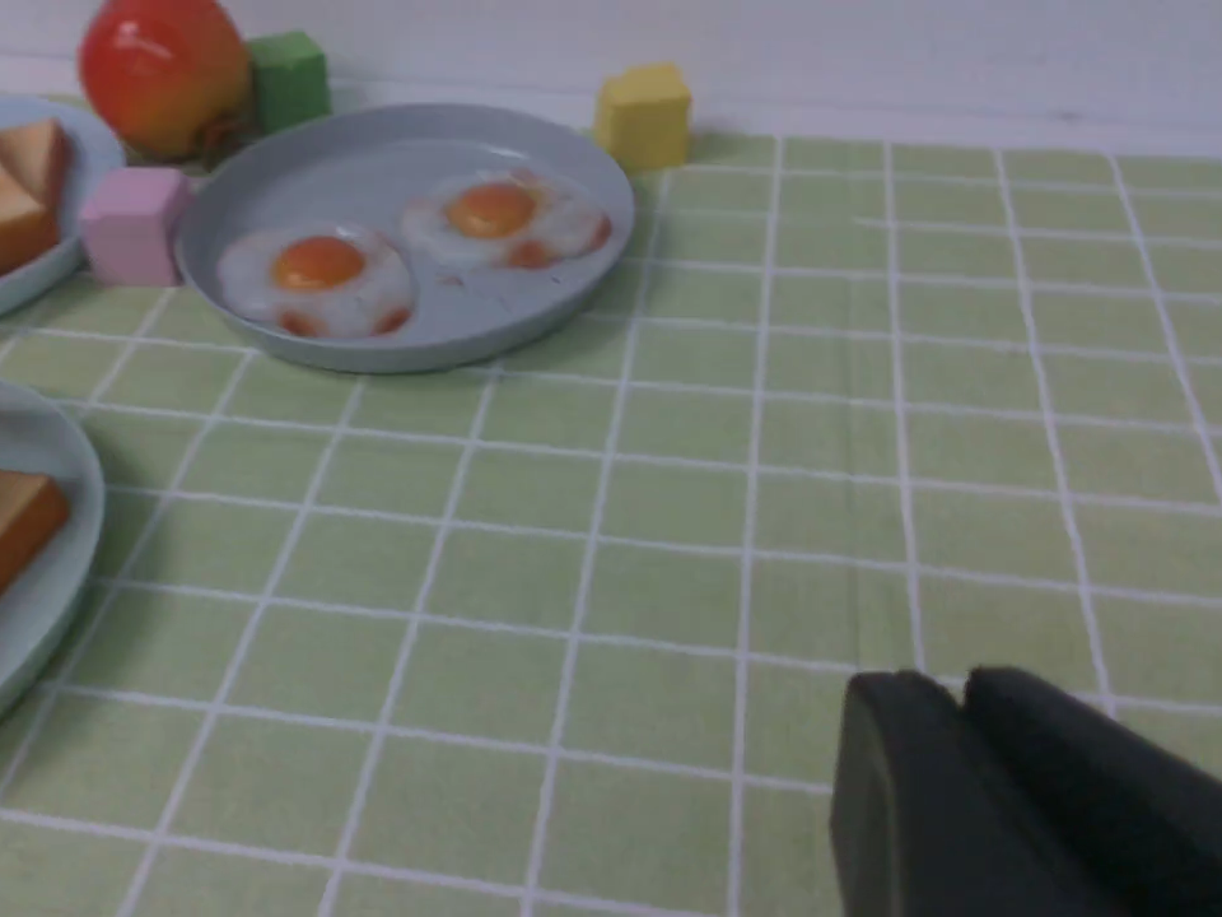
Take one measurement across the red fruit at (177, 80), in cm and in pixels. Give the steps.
Physical size ~ 7.3 cm
Edge pixels: (80, 80), (250, 80)
Size in pixels = 250 - 80 = 170 px
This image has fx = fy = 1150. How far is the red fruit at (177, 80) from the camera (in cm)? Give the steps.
Distance from the camera = focal length * physical size / size in pixels = 1150 * 7.3 / 170 = 49.4 cm
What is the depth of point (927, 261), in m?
0.467
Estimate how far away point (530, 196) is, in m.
0.502
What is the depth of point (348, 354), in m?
0.416
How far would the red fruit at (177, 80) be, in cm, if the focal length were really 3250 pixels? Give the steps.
Distance from the camera = focal length * physical size / size in pixels = 3250 * 7.3 / 170 = 139.6 cm
